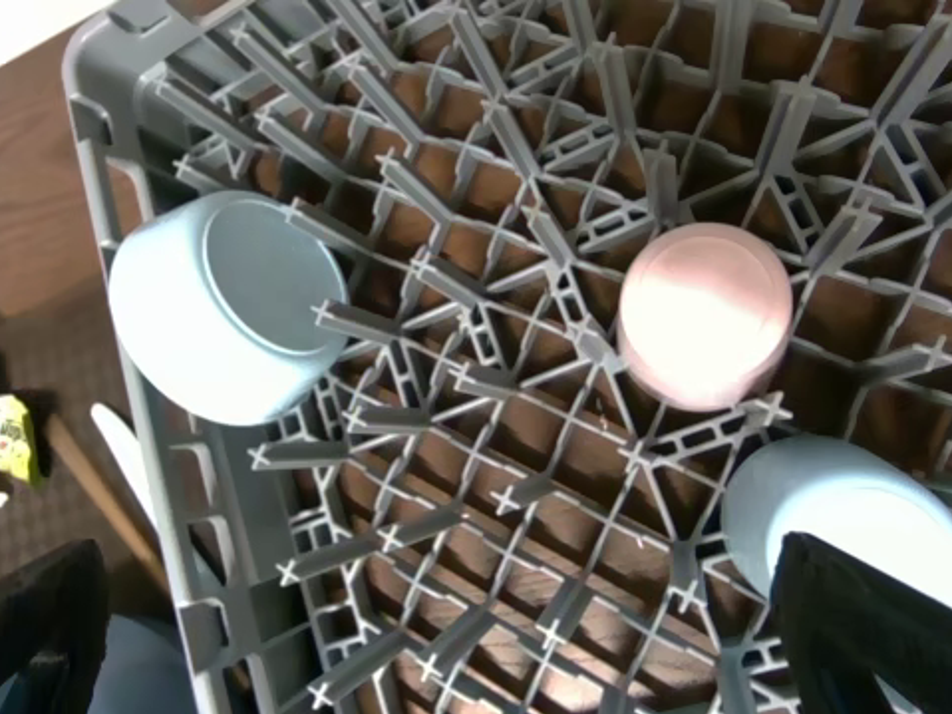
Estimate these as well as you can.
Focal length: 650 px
> What's the lateral misalignment of the pinkish cup relative to the jaws? Use a full sentence.
With respect to the gripper tips, the lateral displacement of the pinkish cup is 3.5 in right.
> How far forward, along the gripper's axis, is the pinkish cup from the tips of the jaws? Use a full sentence.
Projected onto the approach axis, the distance from the fingertips to the pinkish cup comes to 5.5 in.
